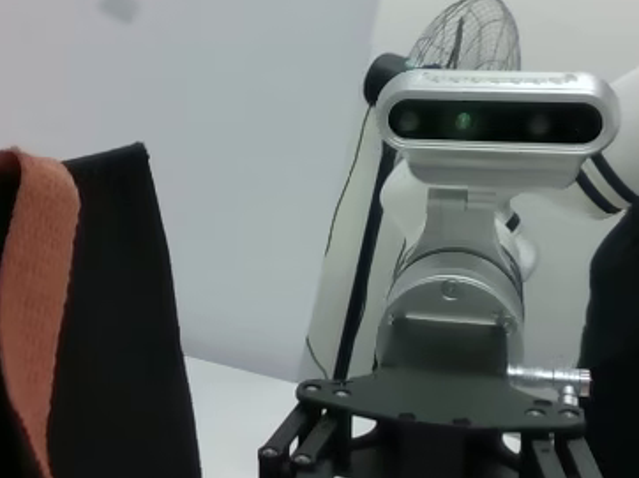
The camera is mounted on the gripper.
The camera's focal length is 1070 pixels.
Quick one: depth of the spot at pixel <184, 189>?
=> 886 millimetres
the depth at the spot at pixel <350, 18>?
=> 864 millimetres
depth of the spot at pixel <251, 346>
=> 906 millimetres
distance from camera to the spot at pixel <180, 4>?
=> 864 millimetres
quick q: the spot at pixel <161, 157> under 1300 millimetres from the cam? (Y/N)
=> Y
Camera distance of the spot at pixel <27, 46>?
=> 871 millimetres
